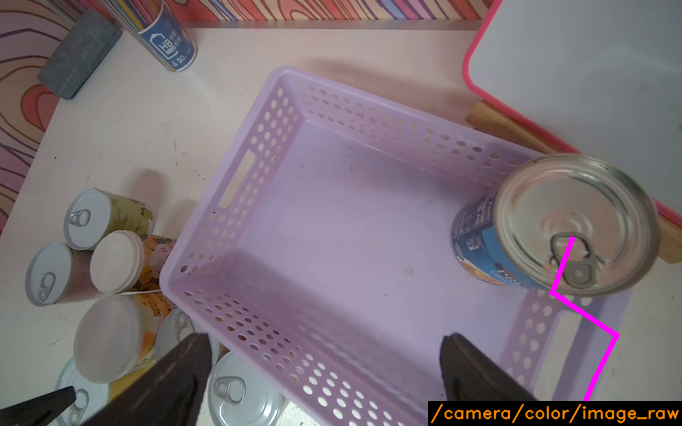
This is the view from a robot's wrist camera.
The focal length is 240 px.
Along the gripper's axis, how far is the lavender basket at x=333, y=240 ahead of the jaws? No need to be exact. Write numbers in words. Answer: one hundred eighty-eight millimetres
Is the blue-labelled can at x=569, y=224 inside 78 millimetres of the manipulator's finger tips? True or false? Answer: false
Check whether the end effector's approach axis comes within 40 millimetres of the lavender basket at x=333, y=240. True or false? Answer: false
